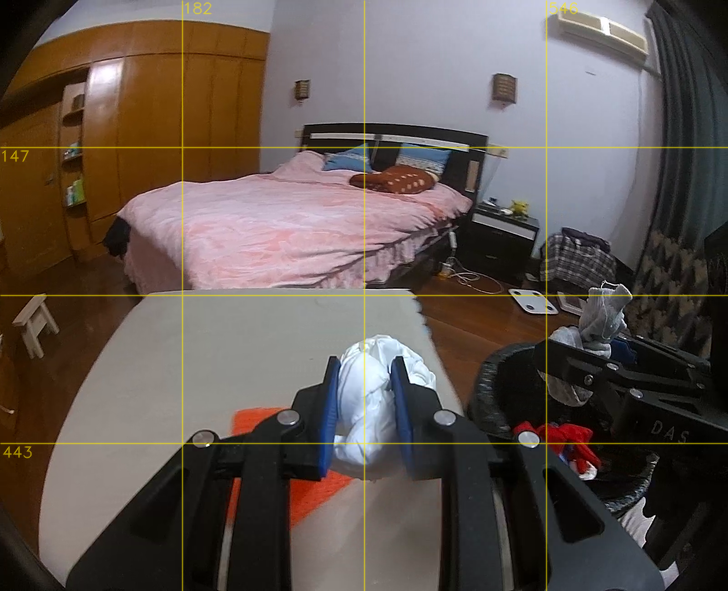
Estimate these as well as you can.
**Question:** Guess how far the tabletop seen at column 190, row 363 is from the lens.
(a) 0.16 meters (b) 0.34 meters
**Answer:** (b)

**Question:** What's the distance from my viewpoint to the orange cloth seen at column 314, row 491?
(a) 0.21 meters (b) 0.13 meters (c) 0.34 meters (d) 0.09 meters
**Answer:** (a)

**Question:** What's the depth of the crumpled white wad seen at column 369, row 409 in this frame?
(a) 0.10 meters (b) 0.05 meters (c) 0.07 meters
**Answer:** (a)

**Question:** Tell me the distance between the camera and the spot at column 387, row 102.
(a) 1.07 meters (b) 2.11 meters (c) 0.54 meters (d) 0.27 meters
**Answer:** (b)

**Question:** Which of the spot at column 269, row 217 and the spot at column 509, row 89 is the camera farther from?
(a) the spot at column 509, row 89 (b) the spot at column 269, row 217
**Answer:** (a)

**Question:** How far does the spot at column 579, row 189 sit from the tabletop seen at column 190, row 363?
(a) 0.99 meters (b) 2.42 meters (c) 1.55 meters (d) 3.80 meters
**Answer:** (b)

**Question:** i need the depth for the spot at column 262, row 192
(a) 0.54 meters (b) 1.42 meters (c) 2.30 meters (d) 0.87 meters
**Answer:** (b)

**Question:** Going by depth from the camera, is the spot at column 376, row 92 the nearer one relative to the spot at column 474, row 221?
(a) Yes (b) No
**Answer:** (b)

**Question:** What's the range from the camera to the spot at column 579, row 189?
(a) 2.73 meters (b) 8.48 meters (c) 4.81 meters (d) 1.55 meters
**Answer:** (d)

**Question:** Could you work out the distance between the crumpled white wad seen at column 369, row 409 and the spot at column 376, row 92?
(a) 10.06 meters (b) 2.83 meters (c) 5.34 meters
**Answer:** (b)

